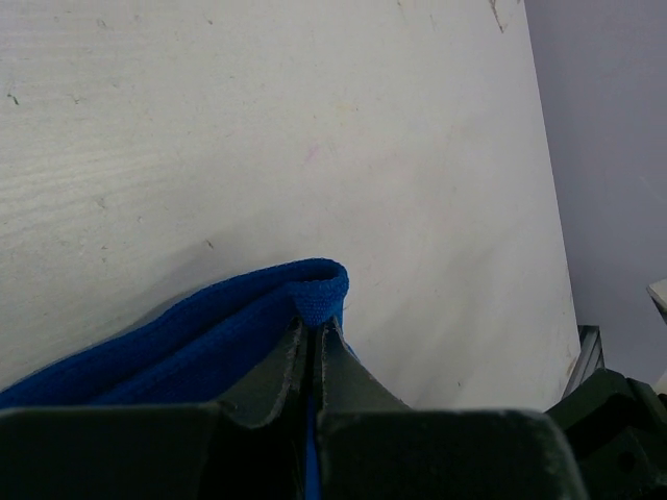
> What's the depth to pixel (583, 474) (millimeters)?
Its depth is about 160 millimeters.
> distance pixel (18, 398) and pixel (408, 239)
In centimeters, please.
20.7 centimeters
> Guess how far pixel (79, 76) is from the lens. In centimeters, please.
Estimated at 13.2 centimeters.
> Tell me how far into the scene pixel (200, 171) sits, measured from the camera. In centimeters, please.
The depth is 16.1 centimeters.
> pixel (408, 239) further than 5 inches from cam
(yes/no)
Yes.
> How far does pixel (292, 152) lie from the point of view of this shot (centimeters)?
Looks like 19.6 centimeters.
